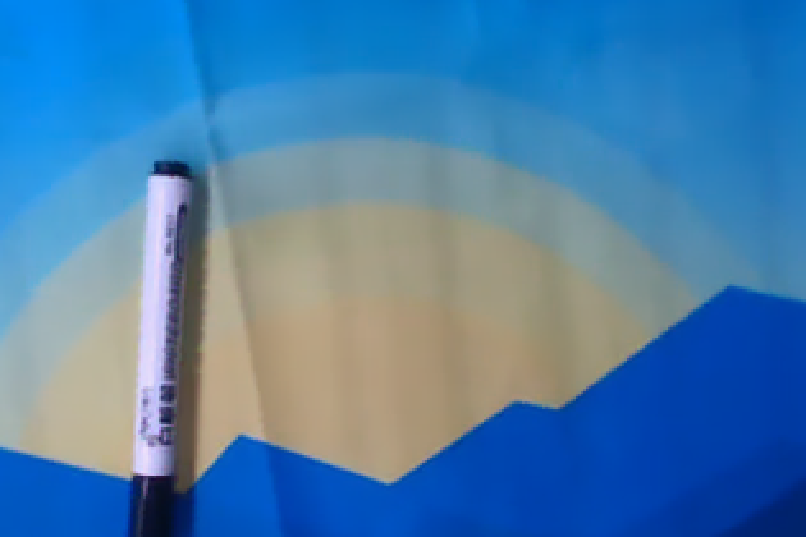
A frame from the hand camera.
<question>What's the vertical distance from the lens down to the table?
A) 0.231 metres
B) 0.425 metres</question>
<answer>B</answer>
